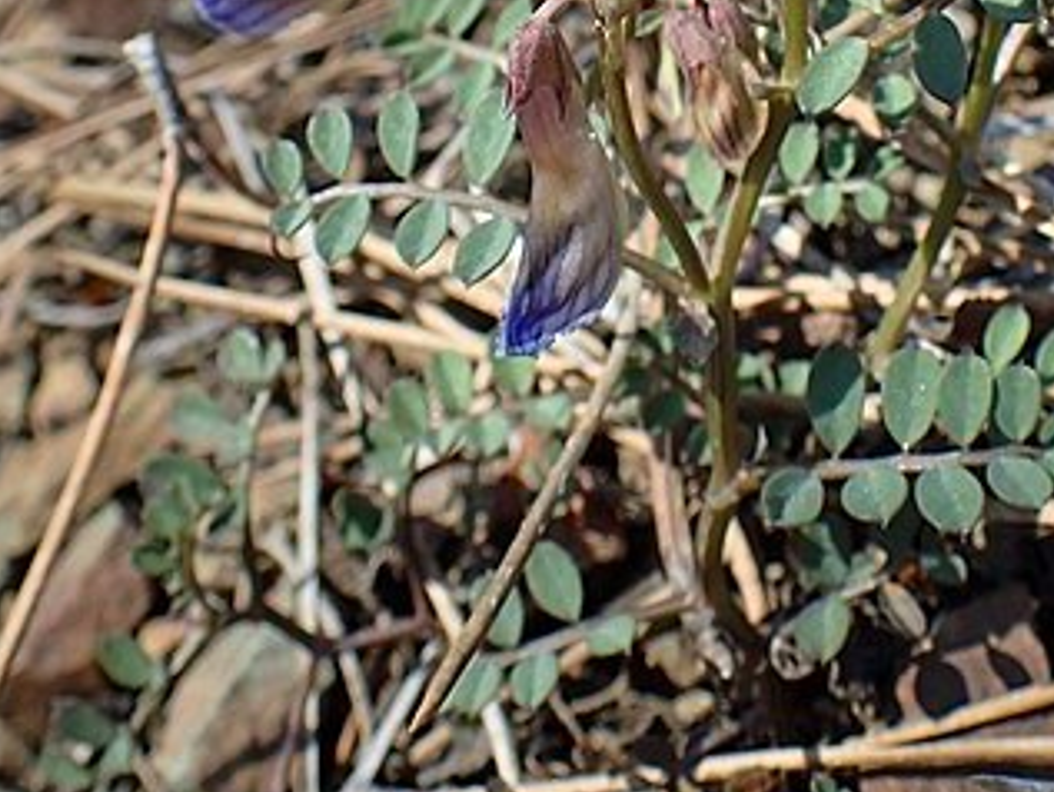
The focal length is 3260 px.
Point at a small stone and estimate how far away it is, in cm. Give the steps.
Position in the image: (81, 613)
Edges: (28, 720), (124, 514)
Apparent size = √((124 − 28)² + (720 − 514)²) = 227 px
True size ≈ 2.1 cm
Distance = focal length × true size ÷ apparent size = 3260 × 2.1 ÷ 227 = 30.2 cm
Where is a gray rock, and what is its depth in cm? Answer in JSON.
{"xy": [231, 713], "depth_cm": 28.8}
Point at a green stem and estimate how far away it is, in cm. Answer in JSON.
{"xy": [746, 217], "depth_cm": 24.2}
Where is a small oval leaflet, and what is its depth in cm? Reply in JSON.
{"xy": [909, 394], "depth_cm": 24.5}
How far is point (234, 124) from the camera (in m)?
0.323
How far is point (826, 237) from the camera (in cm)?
29.4
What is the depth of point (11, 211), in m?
0.339
